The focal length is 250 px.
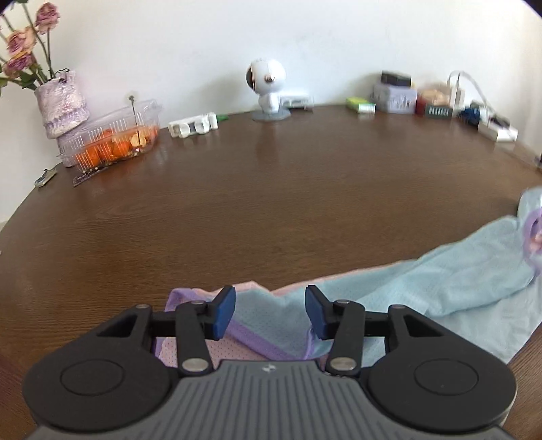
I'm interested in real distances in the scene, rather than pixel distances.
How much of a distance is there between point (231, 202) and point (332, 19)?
51.8cm

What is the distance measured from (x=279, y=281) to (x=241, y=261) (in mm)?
41

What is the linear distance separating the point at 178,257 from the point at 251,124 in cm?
35.3

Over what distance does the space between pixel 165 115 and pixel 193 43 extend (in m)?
0.194

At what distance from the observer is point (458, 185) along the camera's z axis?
282 mm

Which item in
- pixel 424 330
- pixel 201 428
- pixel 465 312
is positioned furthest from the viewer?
pixel 465 312

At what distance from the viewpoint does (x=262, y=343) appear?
0.154 metres

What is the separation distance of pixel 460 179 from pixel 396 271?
243 mm

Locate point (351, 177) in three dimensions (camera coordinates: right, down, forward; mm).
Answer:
(103, -65, 307)

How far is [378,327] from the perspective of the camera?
0.089 metres

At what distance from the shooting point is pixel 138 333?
6.9 cm

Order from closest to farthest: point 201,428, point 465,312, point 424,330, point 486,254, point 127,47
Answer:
point 201,428 → point 424,330 → point 465,312 → point 486,254 → point 127,47

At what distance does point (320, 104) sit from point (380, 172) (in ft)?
1.146

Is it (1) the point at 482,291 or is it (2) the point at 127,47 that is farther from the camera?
(2) the point at 127,47

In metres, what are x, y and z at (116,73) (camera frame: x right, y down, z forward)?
(-0.378, -0.383, 0.451)

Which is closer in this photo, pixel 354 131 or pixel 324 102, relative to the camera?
pixel 354 131

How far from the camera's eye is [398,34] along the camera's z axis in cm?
44.2

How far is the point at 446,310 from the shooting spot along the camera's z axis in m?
0.151

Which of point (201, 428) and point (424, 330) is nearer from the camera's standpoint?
point (201, 428)

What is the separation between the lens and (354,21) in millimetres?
430

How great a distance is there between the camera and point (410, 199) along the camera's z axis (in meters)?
0.267

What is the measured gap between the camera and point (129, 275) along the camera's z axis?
0.721ft

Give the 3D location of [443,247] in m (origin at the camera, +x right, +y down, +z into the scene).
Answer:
(0.159, 0.017, 0.192)
